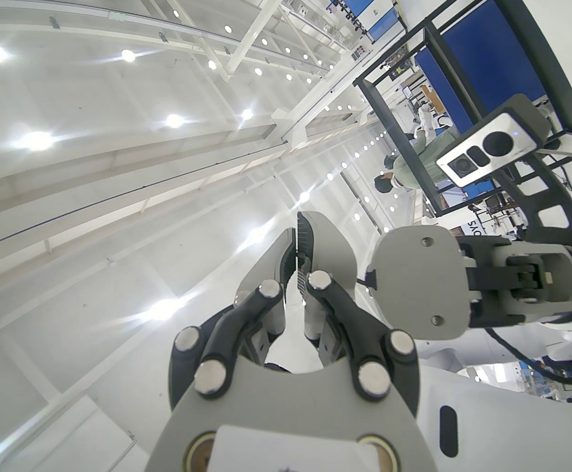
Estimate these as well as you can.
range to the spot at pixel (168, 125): 13 feet
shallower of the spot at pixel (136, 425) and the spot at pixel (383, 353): The spot at pixel (383, 353)
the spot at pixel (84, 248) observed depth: 12 feet
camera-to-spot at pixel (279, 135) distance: 18 feet
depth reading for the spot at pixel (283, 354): 13 feet
